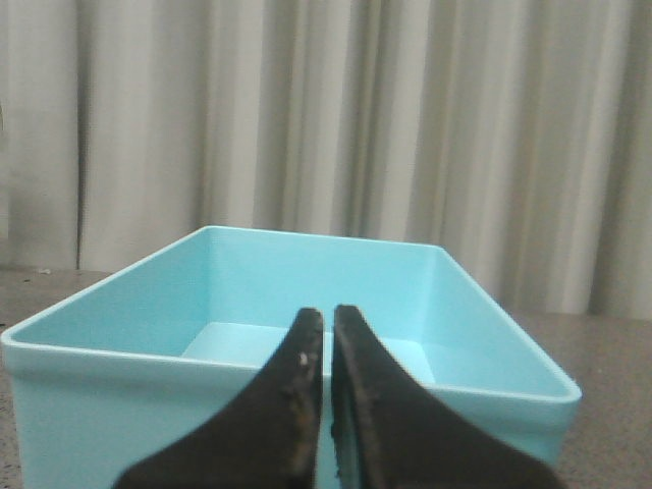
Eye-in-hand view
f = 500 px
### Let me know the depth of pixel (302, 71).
roughly 67.9 centimeters

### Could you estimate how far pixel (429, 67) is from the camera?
roughly 66.0 centimeters

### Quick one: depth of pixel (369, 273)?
roughly 50.5 centimeters

